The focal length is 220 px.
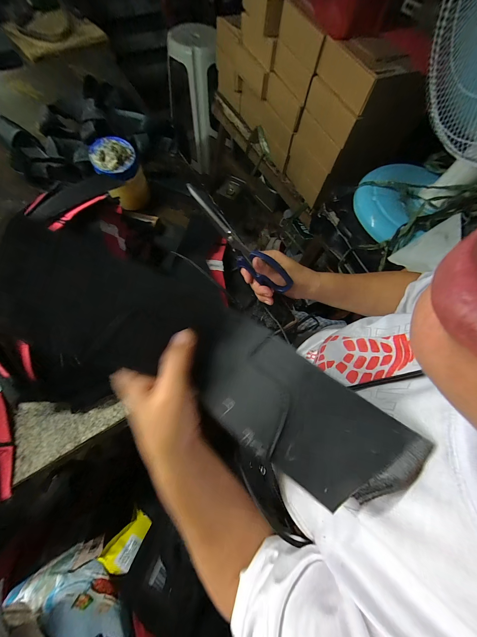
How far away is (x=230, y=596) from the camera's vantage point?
0.22m

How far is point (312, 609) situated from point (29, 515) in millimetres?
573

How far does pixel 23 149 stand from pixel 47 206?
1.110ft

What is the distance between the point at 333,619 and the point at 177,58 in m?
2.02

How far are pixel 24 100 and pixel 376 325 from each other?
1.05 m

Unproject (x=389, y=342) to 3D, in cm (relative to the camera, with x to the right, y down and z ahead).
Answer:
(15.2, 2.4, 22.3)

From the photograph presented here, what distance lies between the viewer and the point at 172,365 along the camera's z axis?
0.18 meters

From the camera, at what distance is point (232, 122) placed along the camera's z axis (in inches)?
43.53

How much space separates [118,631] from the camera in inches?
12.34

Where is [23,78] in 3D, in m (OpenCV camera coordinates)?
(-0.584, -0.652, 0.603)

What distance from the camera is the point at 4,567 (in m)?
0.40

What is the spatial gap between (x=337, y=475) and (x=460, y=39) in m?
0.65

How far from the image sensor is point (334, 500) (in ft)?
0.48

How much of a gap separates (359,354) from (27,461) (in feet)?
1.42

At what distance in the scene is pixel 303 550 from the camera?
20.6 centimetres

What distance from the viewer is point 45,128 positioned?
45.8cm

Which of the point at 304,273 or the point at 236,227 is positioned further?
the point at 236,227

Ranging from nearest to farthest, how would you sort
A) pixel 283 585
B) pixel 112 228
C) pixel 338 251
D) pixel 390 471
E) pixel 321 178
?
pixel 390 471
pixel 283 585
pixel 112 228
pixel 338 251
pixel 321 178

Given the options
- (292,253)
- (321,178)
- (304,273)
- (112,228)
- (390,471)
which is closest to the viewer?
(390,471)

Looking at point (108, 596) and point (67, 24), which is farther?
point (67, 24)

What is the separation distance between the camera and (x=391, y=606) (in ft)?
0.41

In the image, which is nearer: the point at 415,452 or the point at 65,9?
the point at 415,452

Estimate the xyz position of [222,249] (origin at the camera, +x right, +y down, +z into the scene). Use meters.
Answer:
(-0.028, -0.119, 0.385)
